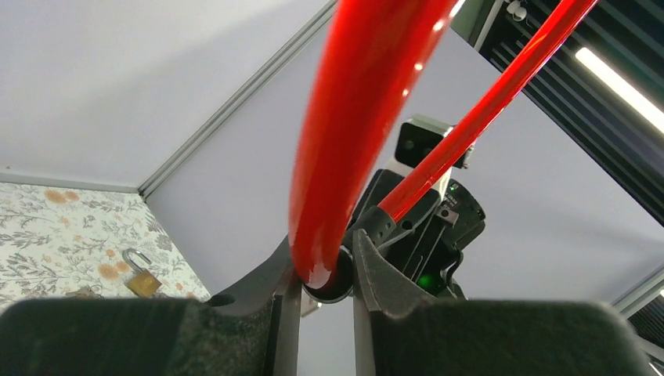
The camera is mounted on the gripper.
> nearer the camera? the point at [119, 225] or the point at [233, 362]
point at [233, 362]
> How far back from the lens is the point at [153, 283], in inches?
29
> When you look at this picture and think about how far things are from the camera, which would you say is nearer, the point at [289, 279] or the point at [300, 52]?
point at [289, 279]
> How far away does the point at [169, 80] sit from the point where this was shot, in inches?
30
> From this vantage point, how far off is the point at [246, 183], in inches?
38
